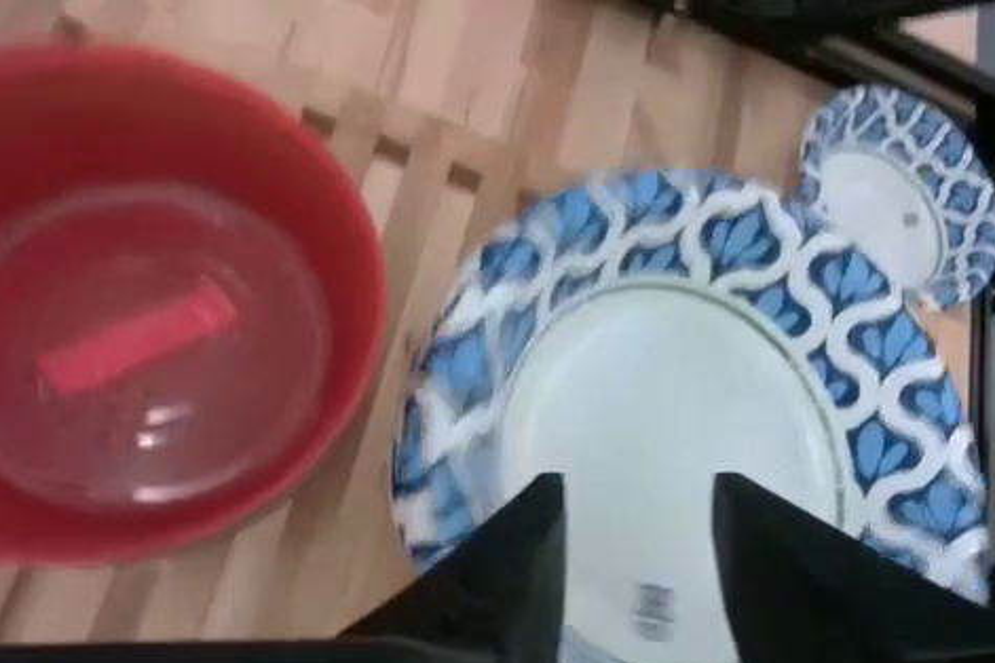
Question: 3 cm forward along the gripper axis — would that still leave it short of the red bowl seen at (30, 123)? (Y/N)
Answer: Y

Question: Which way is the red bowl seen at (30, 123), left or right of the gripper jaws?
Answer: left

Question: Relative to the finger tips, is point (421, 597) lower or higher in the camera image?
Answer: lower

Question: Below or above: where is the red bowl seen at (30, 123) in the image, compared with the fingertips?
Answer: above

